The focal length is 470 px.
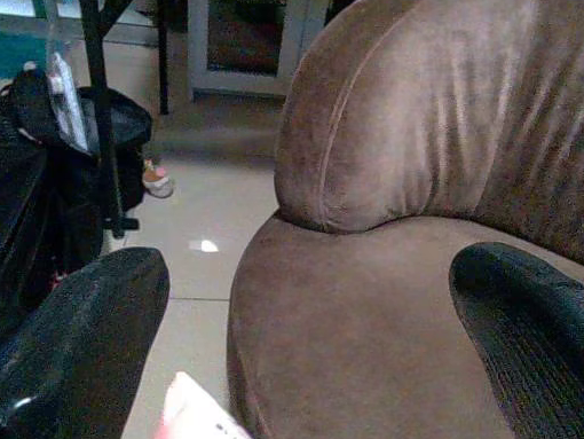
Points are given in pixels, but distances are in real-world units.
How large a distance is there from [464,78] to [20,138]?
863mm

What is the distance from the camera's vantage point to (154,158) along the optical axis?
52.81 inches

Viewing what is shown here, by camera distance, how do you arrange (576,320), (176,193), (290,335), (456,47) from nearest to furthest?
(576,320), (290,335), (456,47), (176,193)

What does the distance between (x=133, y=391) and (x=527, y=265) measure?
76 mm

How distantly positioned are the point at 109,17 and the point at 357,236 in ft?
2.051

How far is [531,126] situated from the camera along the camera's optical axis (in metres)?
0.660

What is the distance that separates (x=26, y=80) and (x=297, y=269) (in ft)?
2.571

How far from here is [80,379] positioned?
0.207 ft

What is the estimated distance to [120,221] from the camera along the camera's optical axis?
1085 millimetres

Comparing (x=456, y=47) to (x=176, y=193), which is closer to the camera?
(x=456, y=47)

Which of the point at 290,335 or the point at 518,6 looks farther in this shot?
the point at 518,6

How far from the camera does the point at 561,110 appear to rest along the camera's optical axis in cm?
64.5

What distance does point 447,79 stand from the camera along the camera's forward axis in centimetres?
62.2

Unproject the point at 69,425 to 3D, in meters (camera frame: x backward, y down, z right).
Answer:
(-0.061, 0.028, -0.030)

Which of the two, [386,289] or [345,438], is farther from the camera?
[386,289]

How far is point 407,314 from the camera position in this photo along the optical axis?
1.812 ft

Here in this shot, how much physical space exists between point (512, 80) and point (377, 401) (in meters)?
0.469

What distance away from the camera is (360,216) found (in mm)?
659

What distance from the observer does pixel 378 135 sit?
59.6 centimetres

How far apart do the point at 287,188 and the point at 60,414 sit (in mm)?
579

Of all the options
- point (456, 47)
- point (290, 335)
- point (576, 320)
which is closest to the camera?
point (576, 320)

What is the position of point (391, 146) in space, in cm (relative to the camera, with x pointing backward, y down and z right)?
(-61.5, -9.6, 13.0)

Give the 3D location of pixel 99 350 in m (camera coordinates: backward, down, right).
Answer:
(-0.068, 0.020, -0.029)
